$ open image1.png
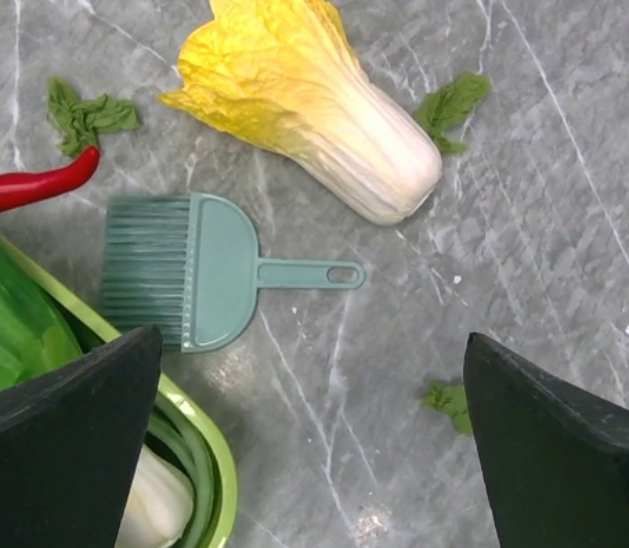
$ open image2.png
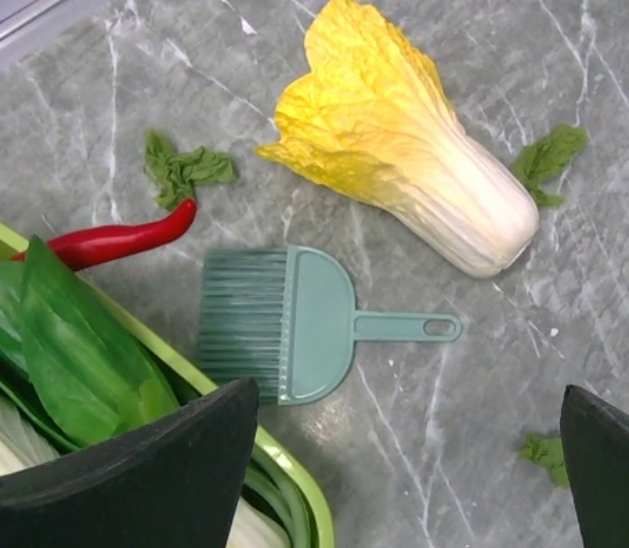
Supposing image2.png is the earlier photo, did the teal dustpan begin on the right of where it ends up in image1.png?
yes
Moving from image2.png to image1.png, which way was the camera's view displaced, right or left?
right
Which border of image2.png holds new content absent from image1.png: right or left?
left
